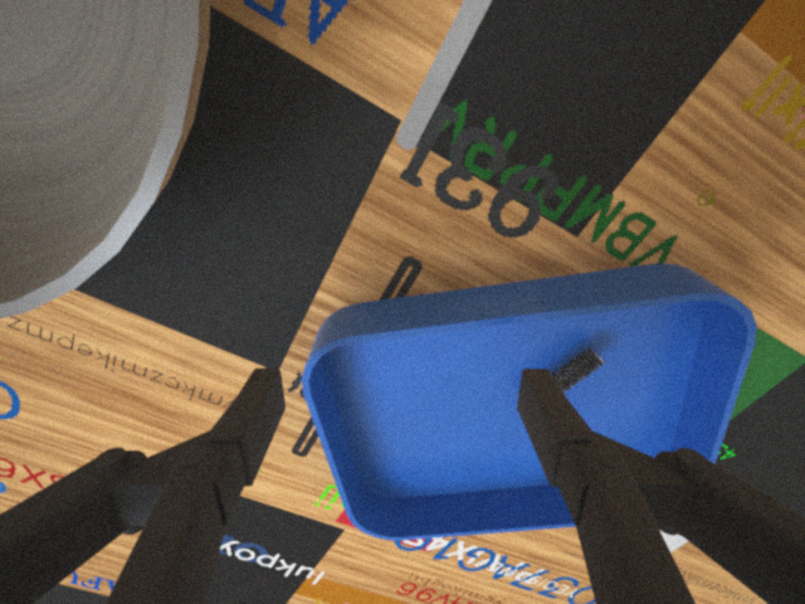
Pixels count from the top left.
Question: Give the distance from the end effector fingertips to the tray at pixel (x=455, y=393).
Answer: About 5.0cm.

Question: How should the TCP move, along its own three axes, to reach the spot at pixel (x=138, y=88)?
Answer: 6.3cm left, 7.3cm up, 1.9cm forward.

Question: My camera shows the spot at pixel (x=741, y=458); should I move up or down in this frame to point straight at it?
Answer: Down.

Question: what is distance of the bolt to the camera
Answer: About 13.1cm.

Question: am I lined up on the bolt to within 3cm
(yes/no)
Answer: No.

